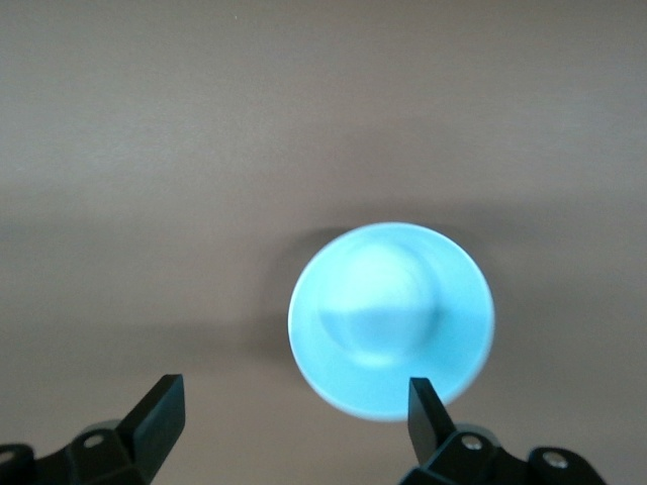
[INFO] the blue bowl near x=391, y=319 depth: 27.0 centimetres
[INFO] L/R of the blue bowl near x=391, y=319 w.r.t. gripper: right
